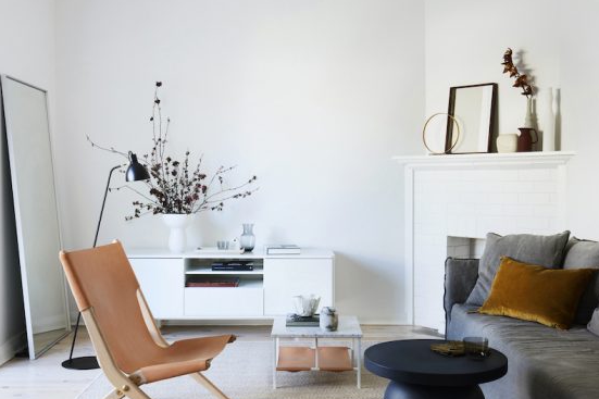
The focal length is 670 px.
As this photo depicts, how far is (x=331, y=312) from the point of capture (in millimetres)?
3753

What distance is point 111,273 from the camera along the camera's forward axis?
136 inches

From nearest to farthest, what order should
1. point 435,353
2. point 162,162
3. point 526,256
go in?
point 435,353
point 526,256
point 162,162

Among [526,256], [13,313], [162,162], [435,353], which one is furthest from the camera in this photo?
[162,162]

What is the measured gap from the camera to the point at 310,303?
13.0 ft

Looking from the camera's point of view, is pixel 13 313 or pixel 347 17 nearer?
pixel 13 313

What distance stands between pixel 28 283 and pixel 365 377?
2270mm

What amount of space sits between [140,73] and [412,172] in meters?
2.26

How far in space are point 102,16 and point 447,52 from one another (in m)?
2.70

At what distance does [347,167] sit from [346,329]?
1.82 m

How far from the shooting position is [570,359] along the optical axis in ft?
8.72

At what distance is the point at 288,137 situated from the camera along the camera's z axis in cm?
532

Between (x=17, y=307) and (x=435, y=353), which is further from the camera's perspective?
(x=17, y=307)

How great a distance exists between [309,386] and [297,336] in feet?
0.95

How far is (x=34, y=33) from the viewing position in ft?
16.0

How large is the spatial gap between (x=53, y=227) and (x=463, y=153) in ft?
9.92

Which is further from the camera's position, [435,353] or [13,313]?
[13,313]

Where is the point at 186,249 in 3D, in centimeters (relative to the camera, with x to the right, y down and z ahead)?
(-85, 38, 509)

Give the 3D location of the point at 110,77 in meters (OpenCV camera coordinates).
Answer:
(-1.48, -0.96, 5.30)

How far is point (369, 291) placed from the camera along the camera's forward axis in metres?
5.34

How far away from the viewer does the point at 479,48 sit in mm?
4983

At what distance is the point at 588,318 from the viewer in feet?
10.8

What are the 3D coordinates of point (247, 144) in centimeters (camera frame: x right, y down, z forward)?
(-41, -44, 532)
